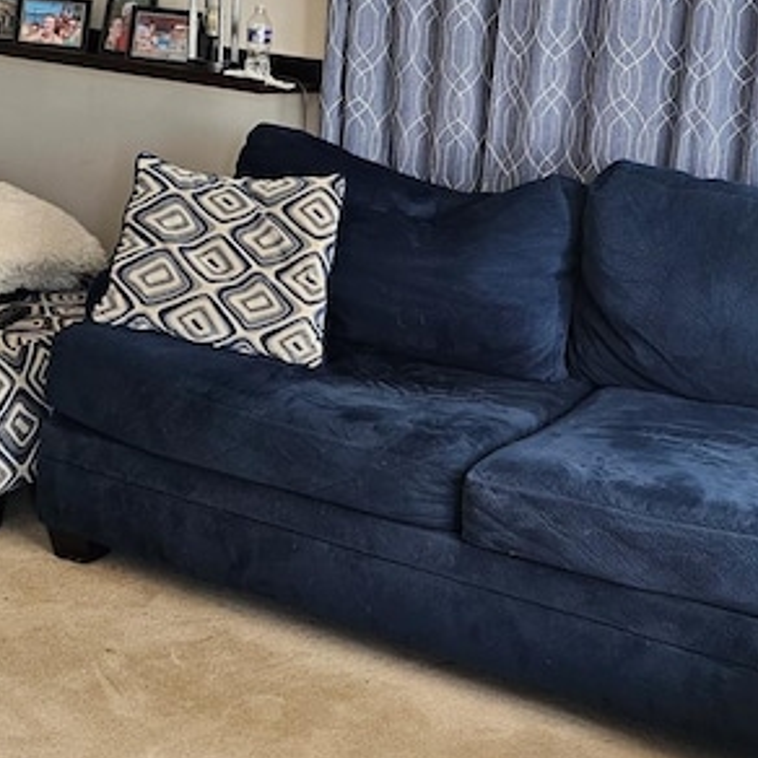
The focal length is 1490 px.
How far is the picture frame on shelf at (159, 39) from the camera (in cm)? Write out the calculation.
Edges: (130, 36), (190, 36)
Physical size: about 16.3 cm
Size in pixels = 190 - 130 = 60 px
Depth = focal length * physical size / size in pixels = 1490 * 16.3 / 60 = 404.8 cm
